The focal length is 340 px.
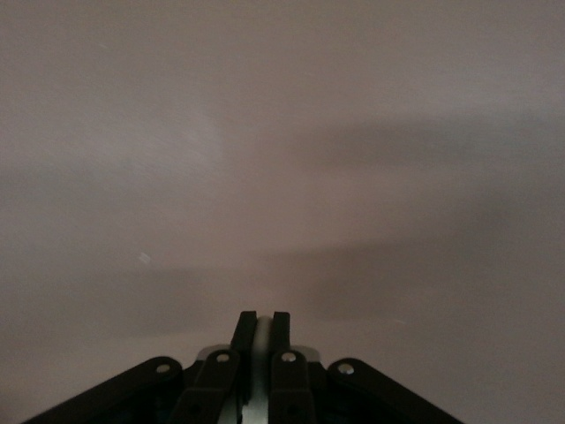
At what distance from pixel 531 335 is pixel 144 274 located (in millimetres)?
294

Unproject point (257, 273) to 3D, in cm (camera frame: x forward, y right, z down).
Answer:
(24.9, -2.0, 4.2)

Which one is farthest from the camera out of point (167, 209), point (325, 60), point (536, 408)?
point (536, 408)

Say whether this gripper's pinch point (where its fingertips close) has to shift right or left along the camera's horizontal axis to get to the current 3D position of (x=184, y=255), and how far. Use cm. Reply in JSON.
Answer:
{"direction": "left", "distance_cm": 6.2}

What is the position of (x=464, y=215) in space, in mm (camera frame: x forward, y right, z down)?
(240, 126, 0)

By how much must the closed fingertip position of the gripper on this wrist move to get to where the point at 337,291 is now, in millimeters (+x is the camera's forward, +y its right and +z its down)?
(87, 49, -6)

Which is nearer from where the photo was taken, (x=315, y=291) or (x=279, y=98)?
(x=279, y=98)

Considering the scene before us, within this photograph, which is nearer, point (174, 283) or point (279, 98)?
point (279, 98)

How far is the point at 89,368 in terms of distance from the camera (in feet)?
0.875

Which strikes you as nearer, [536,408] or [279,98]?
[279,98]

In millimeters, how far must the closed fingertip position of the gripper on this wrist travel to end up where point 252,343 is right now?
35

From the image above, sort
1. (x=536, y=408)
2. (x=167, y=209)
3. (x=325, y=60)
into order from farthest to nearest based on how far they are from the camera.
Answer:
(x=536, y=408) > (x=167, y=209) > (x=325, y=60)

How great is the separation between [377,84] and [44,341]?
1.016 feet

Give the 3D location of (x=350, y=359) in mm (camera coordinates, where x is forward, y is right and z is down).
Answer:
(114, 22, 48)

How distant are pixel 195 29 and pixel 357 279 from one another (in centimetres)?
20.1

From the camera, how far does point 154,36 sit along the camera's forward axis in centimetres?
21.9

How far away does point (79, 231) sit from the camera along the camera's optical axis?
0.803ft

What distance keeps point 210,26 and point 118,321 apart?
22.0cm

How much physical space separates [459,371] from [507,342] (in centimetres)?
4.2

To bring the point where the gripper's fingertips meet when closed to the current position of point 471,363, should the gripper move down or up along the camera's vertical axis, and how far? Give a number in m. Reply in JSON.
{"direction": "down", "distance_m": 0.052}

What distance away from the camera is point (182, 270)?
0.250 m

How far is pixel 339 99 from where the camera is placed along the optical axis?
225 mm

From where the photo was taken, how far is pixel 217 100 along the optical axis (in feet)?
0.742

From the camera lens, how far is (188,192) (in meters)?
0.238

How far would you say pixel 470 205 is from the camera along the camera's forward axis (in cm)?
23.8

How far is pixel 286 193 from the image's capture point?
0.238 metres
